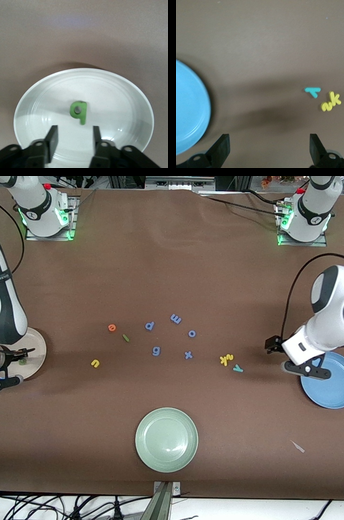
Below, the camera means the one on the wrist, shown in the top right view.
[request] Fingertips: closer than 40 centimetres to the blue plate at (x=183, y=112)?
Options: Yes | No
[reply] Yes
